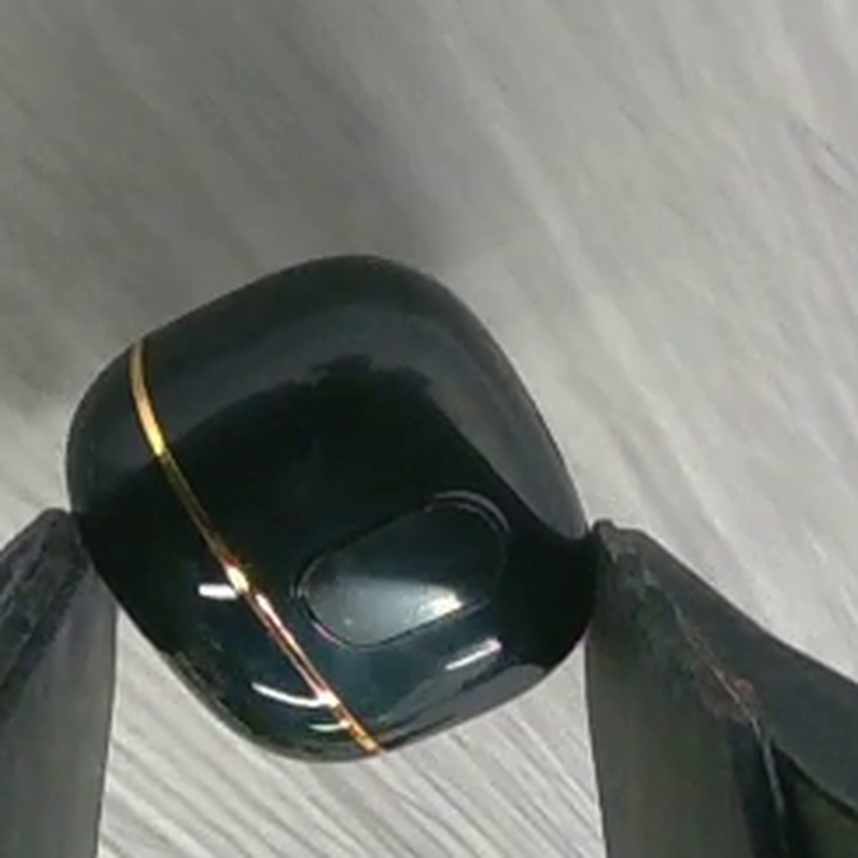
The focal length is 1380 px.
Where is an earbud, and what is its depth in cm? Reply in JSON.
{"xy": [320, 492], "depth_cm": 12.4}
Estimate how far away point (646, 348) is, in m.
0.188
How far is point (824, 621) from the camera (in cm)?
23.2
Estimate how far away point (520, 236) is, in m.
0.172
